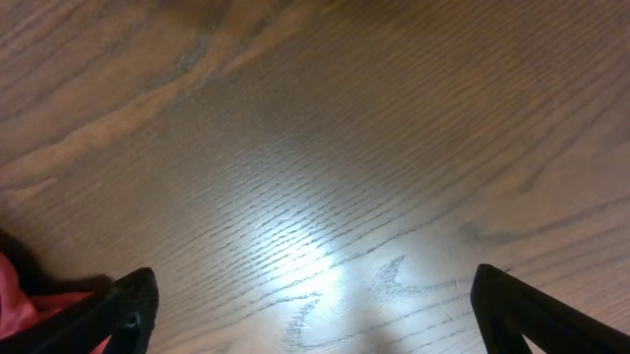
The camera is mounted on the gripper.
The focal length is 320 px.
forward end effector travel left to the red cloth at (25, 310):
10.2 centimetres
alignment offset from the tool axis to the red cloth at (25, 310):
Left: 21.8 centimetres; down: 12.1 centimetres
